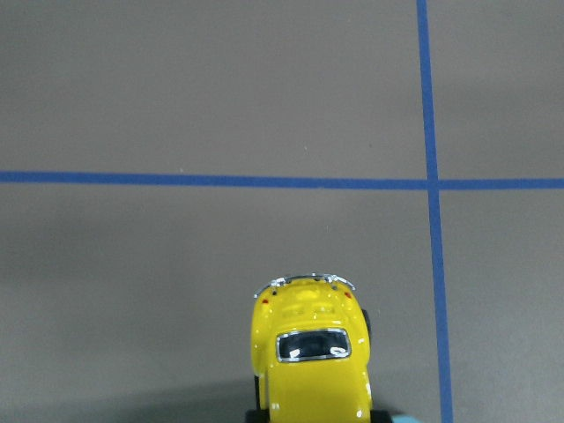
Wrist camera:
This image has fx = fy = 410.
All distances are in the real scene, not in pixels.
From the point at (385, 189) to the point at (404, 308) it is 103 mm.
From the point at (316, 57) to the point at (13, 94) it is 269 mm.
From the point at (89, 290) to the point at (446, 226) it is 305 mm.
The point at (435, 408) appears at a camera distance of 331 mm.
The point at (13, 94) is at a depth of 352 mm.
